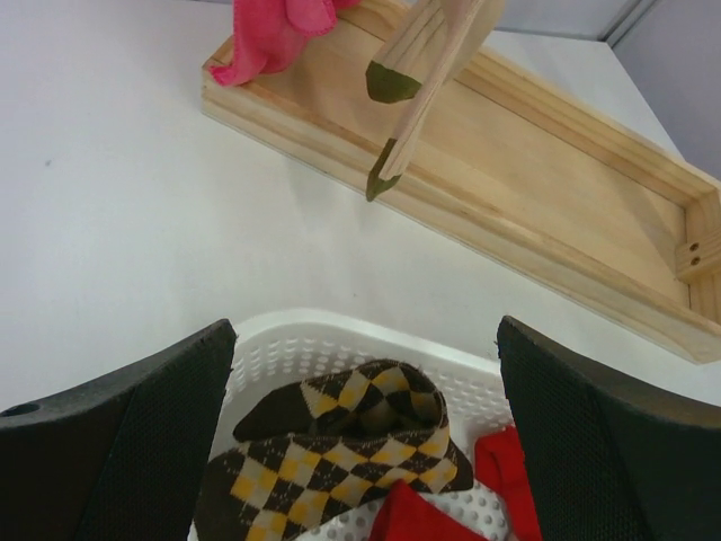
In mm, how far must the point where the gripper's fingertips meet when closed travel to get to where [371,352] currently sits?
134

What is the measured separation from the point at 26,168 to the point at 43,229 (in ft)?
0.182

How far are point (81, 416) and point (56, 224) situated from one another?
1.025 ft

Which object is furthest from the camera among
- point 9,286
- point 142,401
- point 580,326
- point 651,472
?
point 580,326

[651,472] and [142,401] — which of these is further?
[142,401]

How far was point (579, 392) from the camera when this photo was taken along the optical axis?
93 millimetres

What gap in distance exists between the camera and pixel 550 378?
4.21 inches

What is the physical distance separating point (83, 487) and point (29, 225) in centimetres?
31.9

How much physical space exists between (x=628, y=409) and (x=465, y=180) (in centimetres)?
41.3

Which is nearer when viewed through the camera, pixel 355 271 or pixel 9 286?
pixel 9 286

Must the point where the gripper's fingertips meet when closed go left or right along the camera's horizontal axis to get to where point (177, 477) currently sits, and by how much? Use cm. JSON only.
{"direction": "left", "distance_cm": 4.4}

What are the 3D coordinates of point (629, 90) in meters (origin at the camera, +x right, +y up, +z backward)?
(0.405, 0.281, -0.675)

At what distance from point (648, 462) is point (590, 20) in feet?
2.742

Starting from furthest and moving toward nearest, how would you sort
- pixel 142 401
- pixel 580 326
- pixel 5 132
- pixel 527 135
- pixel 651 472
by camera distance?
pixel 527 135 > pixel 580 326 > pixel 5 132 > pixel 142 401 > pixel 651 472

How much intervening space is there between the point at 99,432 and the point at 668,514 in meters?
0.093

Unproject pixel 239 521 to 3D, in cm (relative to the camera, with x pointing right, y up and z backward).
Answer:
(-7.6, -14.8, -26.0)

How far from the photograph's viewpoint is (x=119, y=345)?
0.983 ft

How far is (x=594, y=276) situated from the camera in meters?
0.408

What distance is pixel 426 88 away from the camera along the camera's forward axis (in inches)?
10.67

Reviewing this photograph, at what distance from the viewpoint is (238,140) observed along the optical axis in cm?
40.4

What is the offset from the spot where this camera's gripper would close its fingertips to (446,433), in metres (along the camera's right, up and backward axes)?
(0.050, -0.080, -0.120)

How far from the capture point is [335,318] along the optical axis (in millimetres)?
263

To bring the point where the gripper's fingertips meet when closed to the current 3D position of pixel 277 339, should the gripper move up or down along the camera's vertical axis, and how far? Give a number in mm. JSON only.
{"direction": "down", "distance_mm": 21}

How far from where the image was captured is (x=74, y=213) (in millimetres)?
328

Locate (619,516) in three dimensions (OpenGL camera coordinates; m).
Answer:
(0.045, -0.044, -0.079)

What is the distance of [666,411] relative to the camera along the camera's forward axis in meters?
0.073

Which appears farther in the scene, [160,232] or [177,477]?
[160,232]
